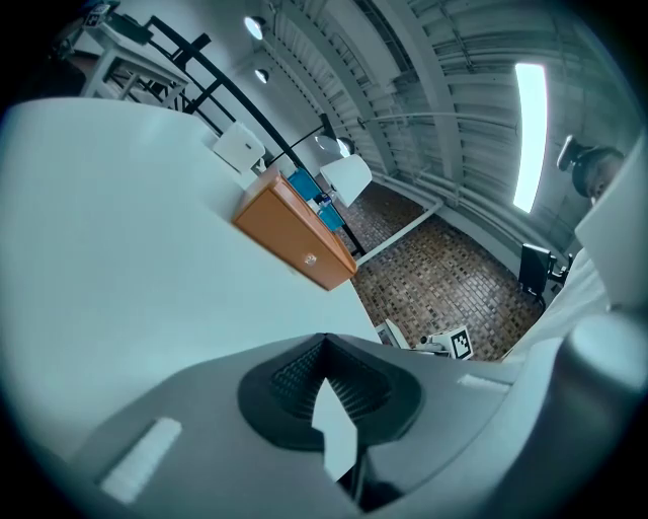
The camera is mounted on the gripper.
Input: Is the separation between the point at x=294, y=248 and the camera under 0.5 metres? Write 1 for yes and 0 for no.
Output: 1
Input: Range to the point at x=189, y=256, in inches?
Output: 3.9 inches
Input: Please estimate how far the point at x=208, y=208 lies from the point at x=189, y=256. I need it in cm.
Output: 8.3 centimetres
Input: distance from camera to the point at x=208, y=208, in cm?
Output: 15.1 centimetres
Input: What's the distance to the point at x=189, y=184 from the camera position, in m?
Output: 0.137 metres
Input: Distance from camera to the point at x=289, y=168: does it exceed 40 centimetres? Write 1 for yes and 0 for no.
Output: 1
